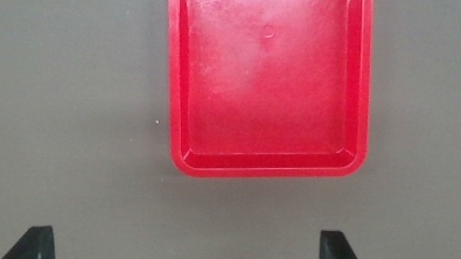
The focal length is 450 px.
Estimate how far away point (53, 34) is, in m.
0.62
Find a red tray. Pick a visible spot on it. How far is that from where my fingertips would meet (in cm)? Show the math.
Where the fingertips would meet: pixel (191, 239), depth ~ 16.4 cm
Red tray: pixel (270, 50), depth ~ 61.9 cm
Ahead = object depth - fingertip depth = 61.9 - 16.4 = 45.5 cm
Right of the fingertips ~ 7.8 cm
Down from the fingertips ~ -9.3 cm
Distance = sqrt(ahead**2 + right**2 + down**2) = sqrt(45.5**2 + 7.8**2 + (-9.3)**2) = 47.1 cm
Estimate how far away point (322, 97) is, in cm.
62.7
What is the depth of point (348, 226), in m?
0.65
